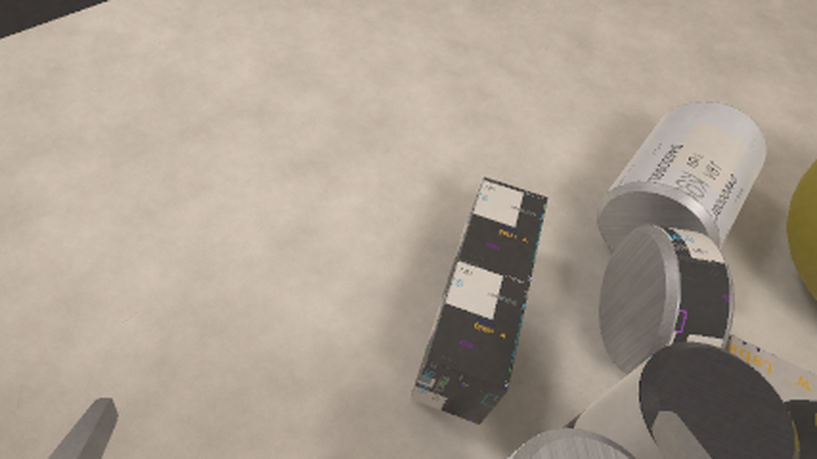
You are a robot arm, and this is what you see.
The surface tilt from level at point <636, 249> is 90°.
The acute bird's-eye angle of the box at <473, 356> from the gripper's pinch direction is 72°.
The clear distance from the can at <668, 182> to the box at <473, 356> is 5 centimeters.
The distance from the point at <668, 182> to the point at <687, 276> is 8 centimeters.
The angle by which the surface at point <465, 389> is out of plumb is 0°.
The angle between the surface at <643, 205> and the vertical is 0°.
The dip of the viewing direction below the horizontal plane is 53°.
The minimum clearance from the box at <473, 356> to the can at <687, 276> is 5 centimeters.
